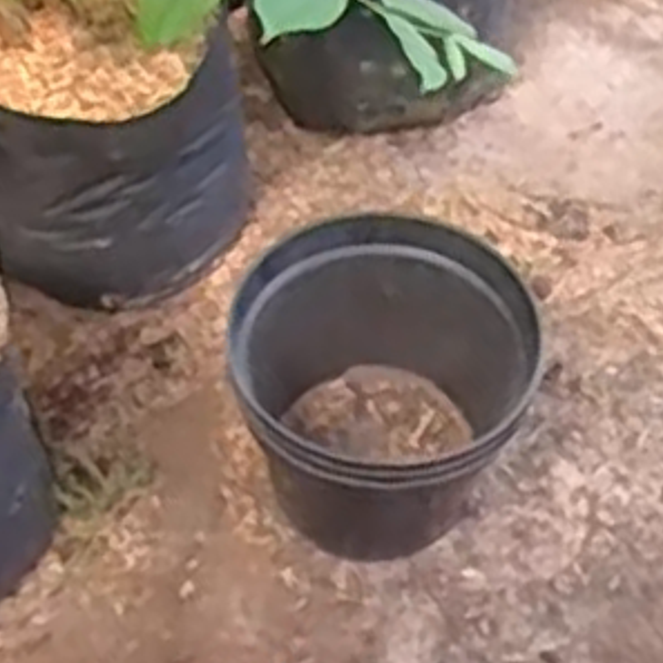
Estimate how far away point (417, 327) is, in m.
0.727
